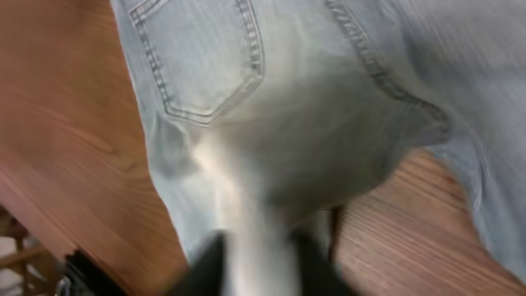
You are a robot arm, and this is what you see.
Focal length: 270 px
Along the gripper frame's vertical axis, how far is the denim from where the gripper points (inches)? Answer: up 1.0 inches
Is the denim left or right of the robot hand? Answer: right
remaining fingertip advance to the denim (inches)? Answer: 5.4 inches
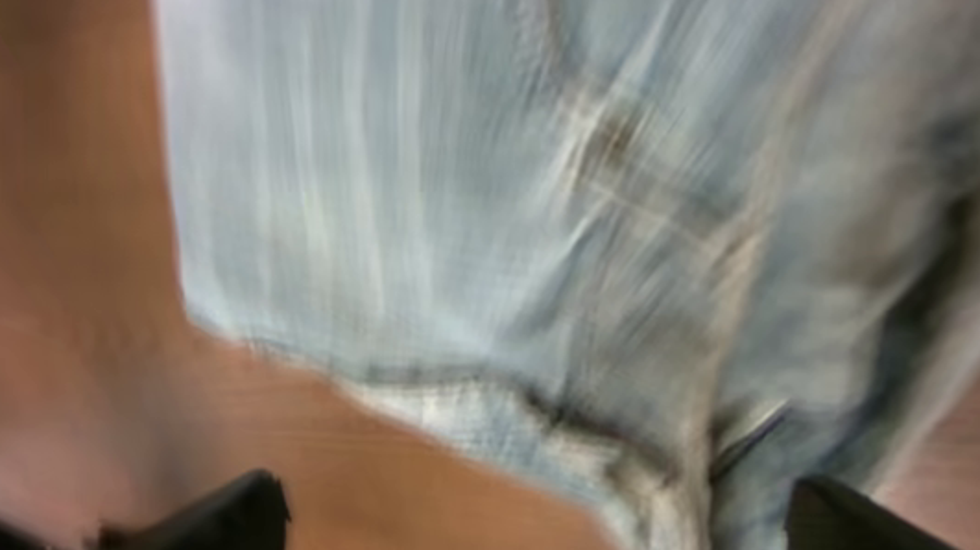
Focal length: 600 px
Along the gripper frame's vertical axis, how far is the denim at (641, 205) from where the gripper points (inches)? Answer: up 0.5 inches
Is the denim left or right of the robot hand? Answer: right
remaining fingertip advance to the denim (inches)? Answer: 4.8 inches
